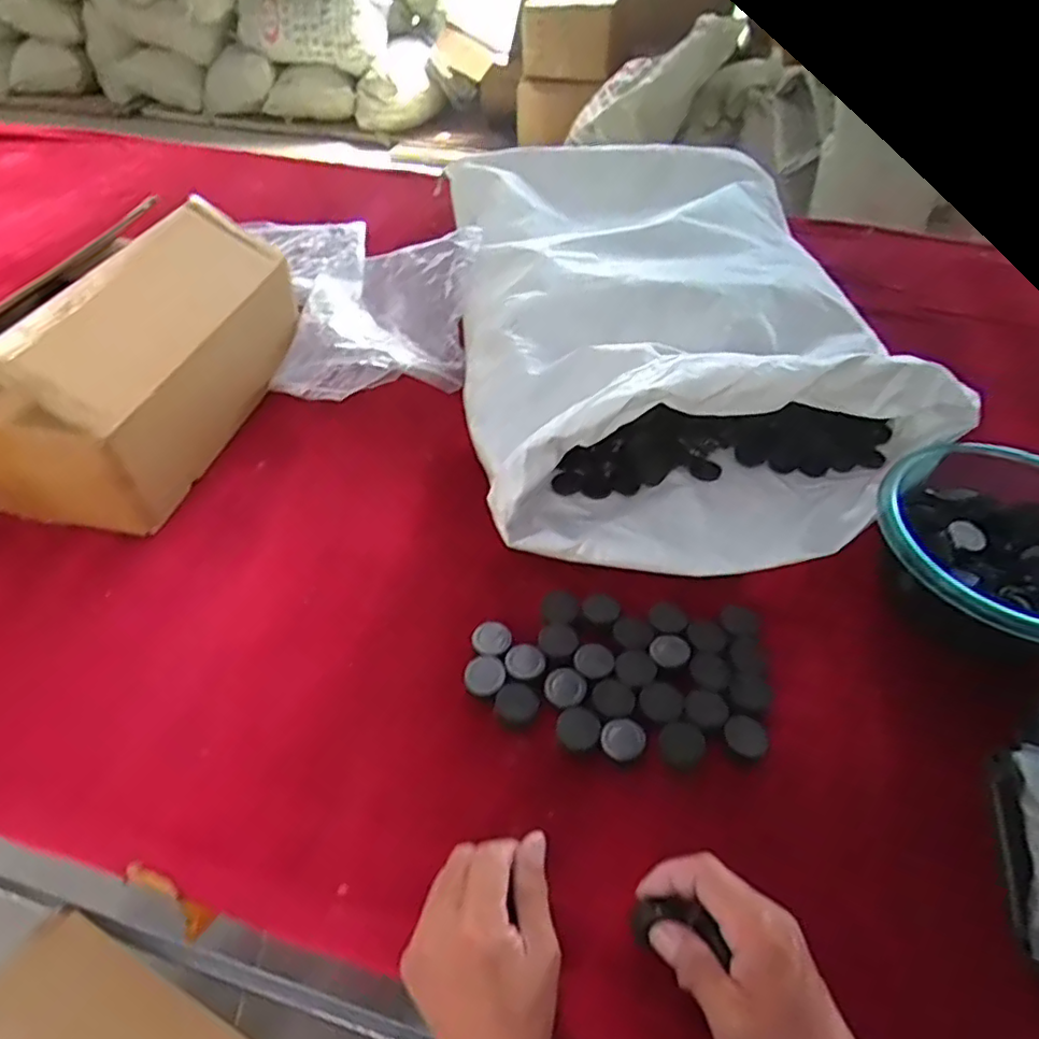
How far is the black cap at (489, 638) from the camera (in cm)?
53.9
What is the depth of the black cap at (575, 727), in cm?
48.6
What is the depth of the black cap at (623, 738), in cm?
48.2
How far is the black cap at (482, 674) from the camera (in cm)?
51.9
